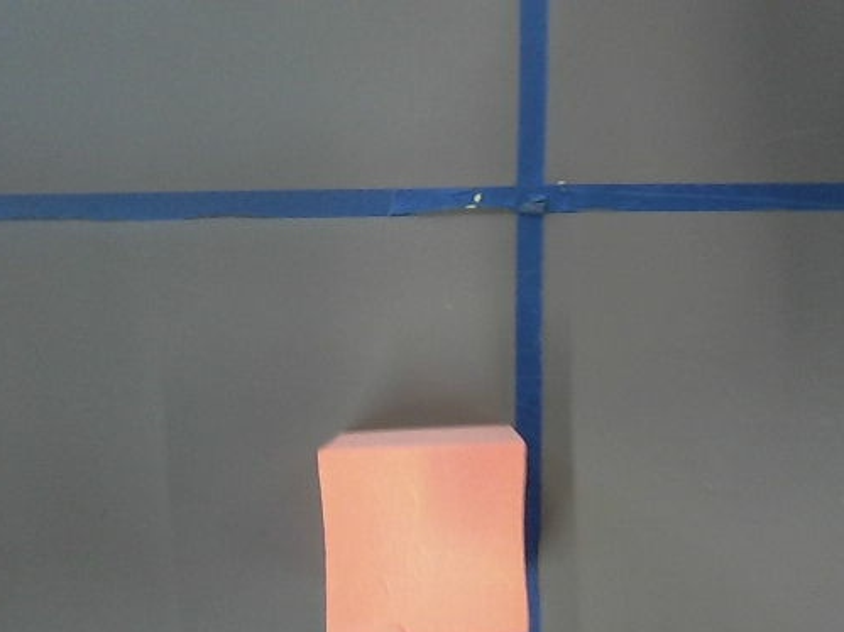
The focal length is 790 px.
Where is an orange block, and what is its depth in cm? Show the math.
Position in the image: (422, 502)
Opposite edges: (325, 541), (523, 531)
Span in the image = √((523 − 325)² + (541 − 531)²) = 198 px
Actual span ≈ 5.8 cm
Depth = focal length × actual span / span in the image = 790 × 5.8 / 198 = 23.1 cm
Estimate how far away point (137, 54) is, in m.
0.270
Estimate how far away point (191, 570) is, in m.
0.289
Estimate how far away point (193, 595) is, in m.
0.290
